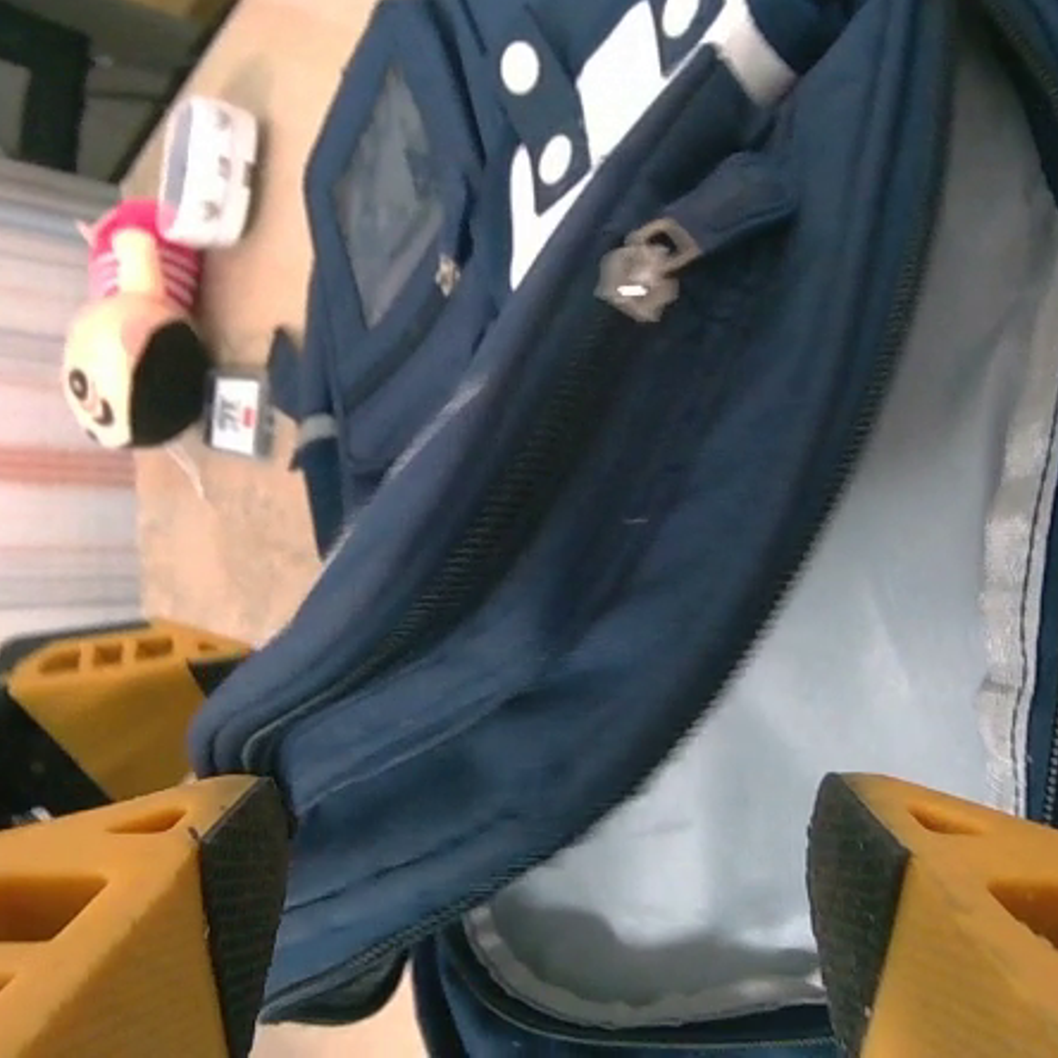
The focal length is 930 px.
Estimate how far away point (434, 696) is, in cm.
13.1
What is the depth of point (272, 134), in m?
0.581
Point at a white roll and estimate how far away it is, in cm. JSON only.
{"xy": [208, 153], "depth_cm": 55.3}
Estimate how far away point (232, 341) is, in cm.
62.6
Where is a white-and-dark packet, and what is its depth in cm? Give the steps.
Pixel: (239, 415)
Edge pixels: (238, 368), (238, 456)
Size in the image = 456 - 368 = 88 px
True size ~ 5.7 cm
Distance from the camera = focal length * true size / size in the image = 930 * 5.7 / 88 = 60.2 cm
